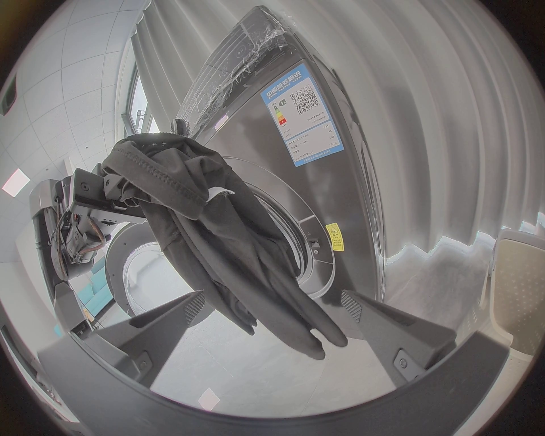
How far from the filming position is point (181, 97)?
26.77 inches

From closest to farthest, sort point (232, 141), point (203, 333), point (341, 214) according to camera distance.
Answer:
point (341, 214) < point (232, 141) < point (203, 333)

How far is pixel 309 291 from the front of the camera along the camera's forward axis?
0.359 m

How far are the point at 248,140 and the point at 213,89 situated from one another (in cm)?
10.4

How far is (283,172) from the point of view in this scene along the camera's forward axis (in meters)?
0.206

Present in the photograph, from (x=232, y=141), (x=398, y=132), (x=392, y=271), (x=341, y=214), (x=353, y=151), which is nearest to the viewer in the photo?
(x=353, y=151)

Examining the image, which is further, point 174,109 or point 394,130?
point 174,109

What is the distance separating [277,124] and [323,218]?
146 mm

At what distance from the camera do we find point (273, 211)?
0.884 ft

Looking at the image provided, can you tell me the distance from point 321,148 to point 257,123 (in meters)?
0.096

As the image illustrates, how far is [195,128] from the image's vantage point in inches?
9.33

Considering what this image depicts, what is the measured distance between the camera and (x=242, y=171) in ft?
0.839

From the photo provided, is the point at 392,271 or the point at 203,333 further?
the point at 203,333

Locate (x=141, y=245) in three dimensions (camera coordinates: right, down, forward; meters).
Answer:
(-0.428, 0.090, 0.374)

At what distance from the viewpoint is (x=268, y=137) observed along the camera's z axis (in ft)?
0.612

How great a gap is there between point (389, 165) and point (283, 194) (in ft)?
1.598

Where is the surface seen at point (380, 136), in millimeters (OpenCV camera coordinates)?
(379, -287, 404)

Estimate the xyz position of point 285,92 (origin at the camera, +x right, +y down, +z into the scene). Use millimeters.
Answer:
(14, -147, 140)

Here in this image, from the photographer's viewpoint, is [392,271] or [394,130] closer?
[394,130]

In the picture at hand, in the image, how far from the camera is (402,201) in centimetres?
49.4

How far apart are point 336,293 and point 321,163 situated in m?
0.278

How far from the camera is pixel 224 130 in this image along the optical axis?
0.215 metres

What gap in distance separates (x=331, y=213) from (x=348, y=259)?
9.2 centimetres
